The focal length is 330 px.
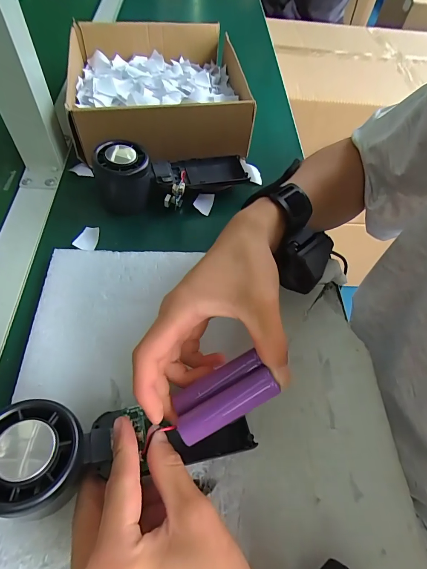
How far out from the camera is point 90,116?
0.330m

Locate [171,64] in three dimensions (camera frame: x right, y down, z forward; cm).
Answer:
(-6.0, -31.1, 46.0)

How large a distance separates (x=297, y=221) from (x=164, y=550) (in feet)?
0.767

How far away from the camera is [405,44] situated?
888 millimetres

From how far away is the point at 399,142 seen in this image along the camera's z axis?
280 millimetres

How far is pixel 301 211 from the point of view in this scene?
273mm

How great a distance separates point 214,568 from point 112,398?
0.132 metres

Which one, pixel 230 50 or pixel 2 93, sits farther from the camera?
pixel 230 50

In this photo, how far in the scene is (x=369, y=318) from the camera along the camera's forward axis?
33.0cm

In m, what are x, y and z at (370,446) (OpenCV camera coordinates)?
(0.115, 0.119, 0.238)

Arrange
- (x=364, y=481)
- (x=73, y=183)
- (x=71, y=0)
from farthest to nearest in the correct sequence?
(x=71, y=0)
(x=73, y=183)
(x=364, y=481)

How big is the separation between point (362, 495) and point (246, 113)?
369 millimetres

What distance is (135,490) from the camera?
0.167 meters

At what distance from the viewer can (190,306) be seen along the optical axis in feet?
0.641

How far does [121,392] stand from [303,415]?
0.140 m

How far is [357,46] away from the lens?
2.733ft

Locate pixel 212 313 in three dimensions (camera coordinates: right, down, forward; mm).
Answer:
(-1, 18, 201)

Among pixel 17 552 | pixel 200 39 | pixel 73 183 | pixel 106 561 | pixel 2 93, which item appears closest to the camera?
pixel 106 561

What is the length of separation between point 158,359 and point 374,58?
104.3cm

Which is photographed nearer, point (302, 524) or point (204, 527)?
point (204, 527)

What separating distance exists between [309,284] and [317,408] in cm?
9.7

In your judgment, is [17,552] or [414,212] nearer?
[17,552]

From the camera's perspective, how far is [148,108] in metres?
0.335
